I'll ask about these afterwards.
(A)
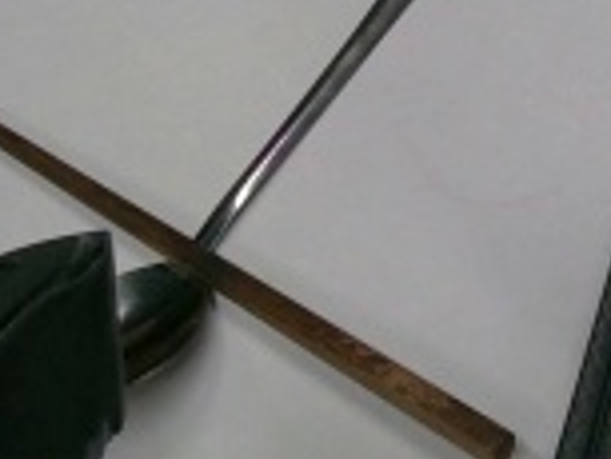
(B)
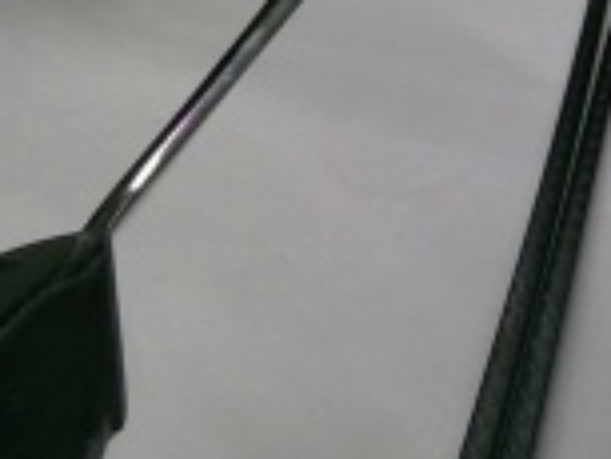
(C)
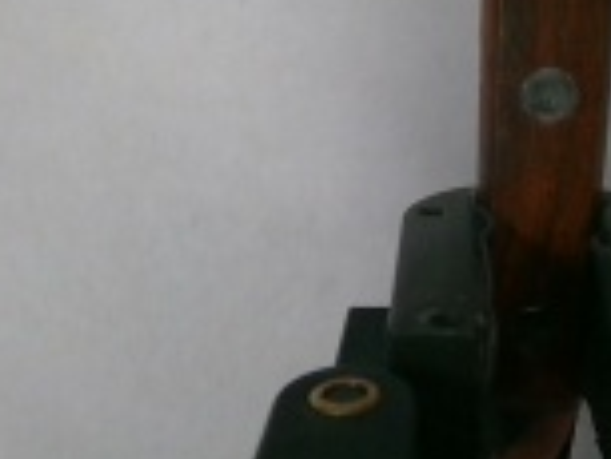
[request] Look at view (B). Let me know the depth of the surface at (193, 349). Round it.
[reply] 0.17 meters.
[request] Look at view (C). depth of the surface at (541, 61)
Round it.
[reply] Approximately 0.08 meters.
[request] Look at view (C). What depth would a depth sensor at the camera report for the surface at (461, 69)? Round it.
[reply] 0.12 meters.
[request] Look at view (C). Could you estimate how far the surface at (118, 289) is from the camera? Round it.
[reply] It's about 0.13 meters away.
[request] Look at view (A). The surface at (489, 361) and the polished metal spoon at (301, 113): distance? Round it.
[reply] ~0.09 meters
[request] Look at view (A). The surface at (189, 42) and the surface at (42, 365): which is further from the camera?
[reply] It's the surface at (189, 42).
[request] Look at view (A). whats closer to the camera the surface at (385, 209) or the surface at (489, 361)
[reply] It looks like the surface at (489, 361) is nearer.
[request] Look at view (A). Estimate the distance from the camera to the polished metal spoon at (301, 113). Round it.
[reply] Roughly 0.22 meters.
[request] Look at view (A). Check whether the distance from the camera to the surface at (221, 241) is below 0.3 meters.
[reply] Yes
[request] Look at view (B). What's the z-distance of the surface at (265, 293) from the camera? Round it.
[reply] About 0.17 meters from the camera.
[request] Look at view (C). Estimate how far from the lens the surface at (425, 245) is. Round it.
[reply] Approximately 0.08 meters.
